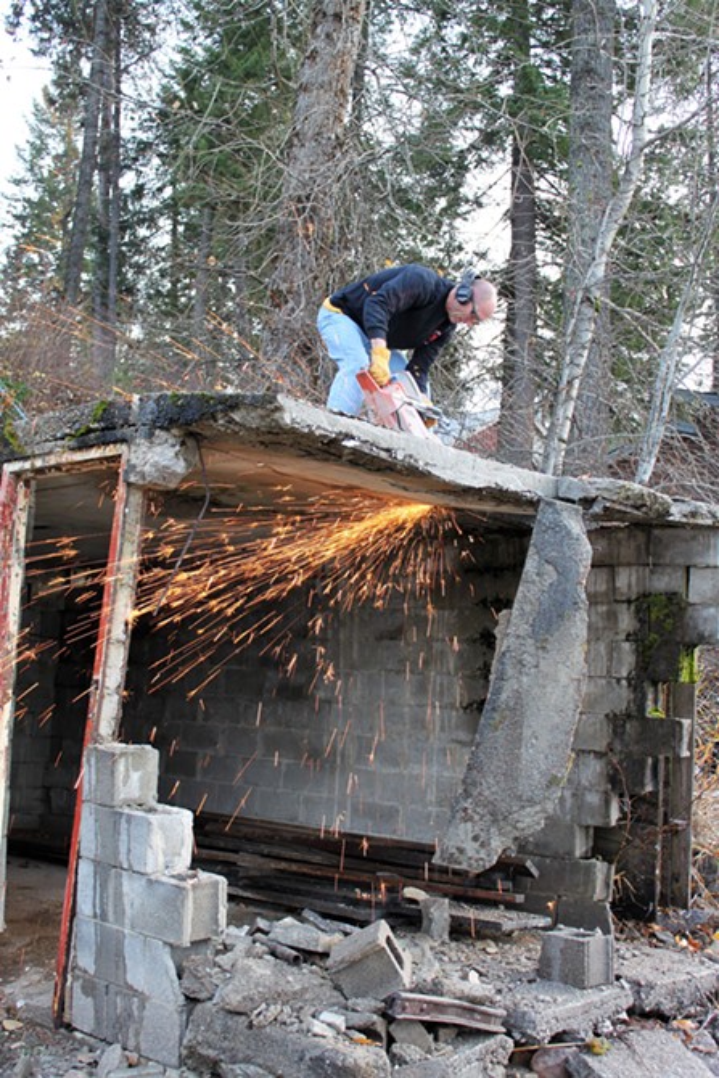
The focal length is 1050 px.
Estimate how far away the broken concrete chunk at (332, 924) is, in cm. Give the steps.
Edge pixels: (300, 915), (352, 933)
Physical span ≈ 32.2 cm
Apparent span = √((352 − 300)² + (933 − 915)²) = 55 px
Depth = focal length × physical span / apparent span = 1050 × 32.2 / 55 = 614.7 cm
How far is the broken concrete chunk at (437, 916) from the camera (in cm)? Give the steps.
Edge pixels: (435, 897), (435, 942)
Physical span ≈ 28.9 cm
Apparent span = 942 − 897 = 45 px
Depth = focal length × physical span / apparent span = 1050 × 28.9 / 45 = 674.3 cm
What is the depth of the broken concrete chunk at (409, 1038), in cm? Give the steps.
Edge pixels: (389, 1026), (434, 1044)
Physical span ≈ 22.2 cm
Apparent span = √((434 − 389)² + (1044 − 1026)²) = 48 px
Depth = focal length × physical span / apparent span = 1050 × 22.2 / 48 = 485.6 cm
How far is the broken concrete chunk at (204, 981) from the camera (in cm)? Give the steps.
Edge pixels: (201, 954), (201, 1003)
Physical span ≈ 22.6 cm
Apparent span = 1003 − 954 = 49 px
Depth = focal length × physical span / apparent span = 1050 × 22.6 / 49 = 484.3 cm
